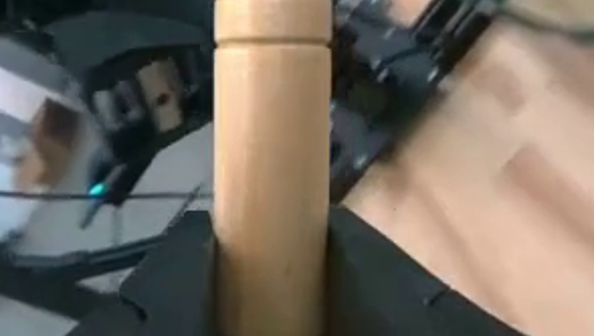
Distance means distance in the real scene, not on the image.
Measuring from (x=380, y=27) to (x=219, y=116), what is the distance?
62.1 centimetres

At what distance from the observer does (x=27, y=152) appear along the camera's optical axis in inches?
219.04

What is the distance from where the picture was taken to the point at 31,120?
5574 mm

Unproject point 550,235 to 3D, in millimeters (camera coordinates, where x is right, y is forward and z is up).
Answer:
(172, 489, -46)

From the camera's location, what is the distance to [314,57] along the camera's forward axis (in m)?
0.09

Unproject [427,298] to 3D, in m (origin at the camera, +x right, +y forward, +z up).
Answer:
(0.014, 0.077, -0.014)

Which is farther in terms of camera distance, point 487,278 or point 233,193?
point 487,278

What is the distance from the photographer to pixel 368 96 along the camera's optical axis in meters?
0.65

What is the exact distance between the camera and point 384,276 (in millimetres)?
82

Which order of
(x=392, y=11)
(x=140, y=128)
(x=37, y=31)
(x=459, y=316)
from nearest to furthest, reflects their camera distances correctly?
(x=459, y=316)
(x=37, y=31)
(x=140, y=128)
(x=392, y=11)

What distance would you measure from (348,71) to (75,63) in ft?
1.48

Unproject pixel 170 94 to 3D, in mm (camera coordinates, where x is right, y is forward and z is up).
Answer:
(-51, 256, 30)

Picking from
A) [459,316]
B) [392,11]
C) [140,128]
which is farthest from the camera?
[392,11]

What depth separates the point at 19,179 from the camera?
553.0 centimetres

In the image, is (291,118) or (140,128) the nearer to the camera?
(291,118)

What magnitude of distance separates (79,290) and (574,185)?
1.597 ft

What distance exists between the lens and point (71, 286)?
68.4 centimetres

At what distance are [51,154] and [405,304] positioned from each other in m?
5.88

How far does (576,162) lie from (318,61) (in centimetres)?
44.7

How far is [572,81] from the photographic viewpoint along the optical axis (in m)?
0.53

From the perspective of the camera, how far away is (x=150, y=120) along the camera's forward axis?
0.836 feet

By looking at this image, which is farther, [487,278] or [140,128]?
[487,278]

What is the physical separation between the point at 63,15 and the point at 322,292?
0.15 meters
